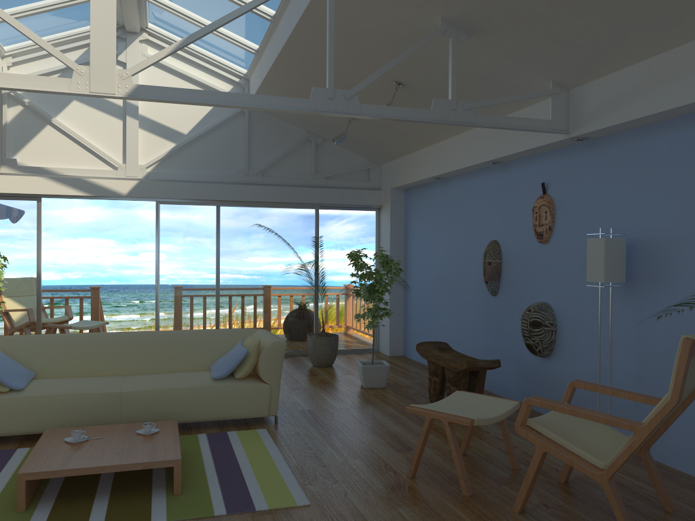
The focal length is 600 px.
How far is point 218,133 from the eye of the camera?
7.61m

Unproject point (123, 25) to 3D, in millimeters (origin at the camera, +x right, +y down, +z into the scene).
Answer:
(-2672, -2801, 7170)

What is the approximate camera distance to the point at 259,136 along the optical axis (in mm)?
7765

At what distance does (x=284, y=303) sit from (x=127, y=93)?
462cm

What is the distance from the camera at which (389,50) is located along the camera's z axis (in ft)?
16.0

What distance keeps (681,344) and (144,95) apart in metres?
3.11

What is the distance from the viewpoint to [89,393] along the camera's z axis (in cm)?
427

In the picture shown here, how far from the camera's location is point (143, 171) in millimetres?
7294

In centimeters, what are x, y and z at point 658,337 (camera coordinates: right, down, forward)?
(201, 50, 389)

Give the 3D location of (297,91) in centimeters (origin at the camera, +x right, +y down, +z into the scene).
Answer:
(-55, -185, 659)

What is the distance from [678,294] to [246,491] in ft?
9.37

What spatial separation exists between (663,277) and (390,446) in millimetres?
2115

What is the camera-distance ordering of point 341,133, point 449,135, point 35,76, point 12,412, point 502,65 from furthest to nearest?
point 341,133
point 449,135
point 502,65
point 12,412
point 35,76

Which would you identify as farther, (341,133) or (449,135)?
(341,133)

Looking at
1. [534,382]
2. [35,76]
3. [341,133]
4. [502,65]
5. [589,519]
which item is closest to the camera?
[589,519]

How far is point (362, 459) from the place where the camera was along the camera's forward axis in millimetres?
3893

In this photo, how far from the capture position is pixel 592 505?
10.5 ft

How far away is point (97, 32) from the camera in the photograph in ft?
11.4

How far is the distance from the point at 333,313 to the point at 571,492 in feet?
16.3

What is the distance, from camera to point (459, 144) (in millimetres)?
6063

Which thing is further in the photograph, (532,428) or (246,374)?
(246,374)

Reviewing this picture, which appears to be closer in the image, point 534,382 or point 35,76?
point 35,76

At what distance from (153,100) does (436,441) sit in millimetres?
2952
